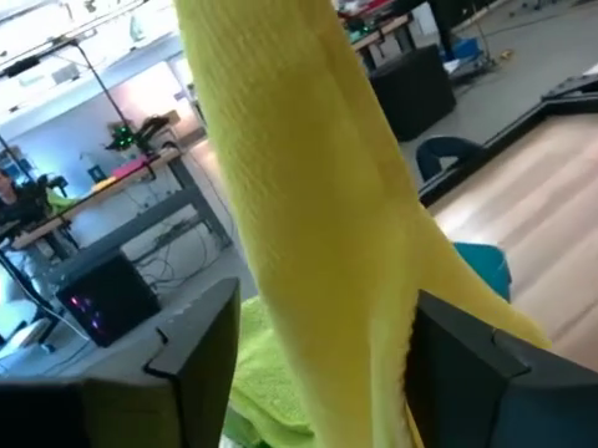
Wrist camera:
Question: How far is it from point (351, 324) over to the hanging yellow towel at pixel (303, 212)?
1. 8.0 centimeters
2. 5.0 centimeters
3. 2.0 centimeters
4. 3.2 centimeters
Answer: 4. 3.2 centimeters

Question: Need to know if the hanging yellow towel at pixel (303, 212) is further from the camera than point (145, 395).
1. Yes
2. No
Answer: 1. Yes

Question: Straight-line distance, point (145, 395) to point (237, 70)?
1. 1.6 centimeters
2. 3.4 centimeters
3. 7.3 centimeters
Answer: 3. 7.3 centimeters

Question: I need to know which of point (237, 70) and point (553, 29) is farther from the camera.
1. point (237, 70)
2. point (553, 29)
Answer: 2. point (553, 29)

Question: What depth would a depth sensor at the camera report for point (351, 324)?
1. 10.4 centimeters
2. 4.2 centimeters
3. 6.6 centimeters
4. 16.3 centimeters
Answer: 1. 10.4 centimeters

